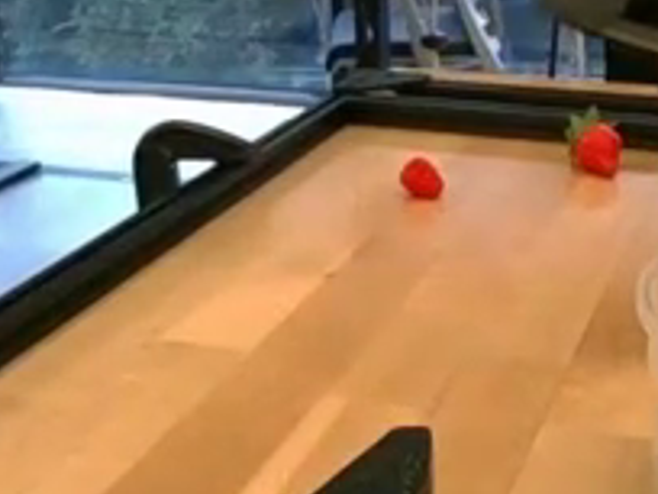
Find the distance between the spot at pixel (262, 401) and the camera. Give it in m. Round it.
roughly 0.44 m

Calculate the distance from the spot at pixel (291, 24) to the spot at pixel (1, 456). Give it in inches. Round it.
roughly 116 in

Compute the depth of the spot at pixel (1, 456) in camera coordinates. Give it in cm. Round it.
roughly 42 cm

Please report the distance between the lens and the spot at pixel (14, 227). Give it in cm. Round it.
roughly 255 cm

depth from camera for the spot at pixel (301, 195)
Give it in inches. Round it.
roughly 26 in

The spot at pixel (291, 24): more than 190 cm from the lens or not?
yes

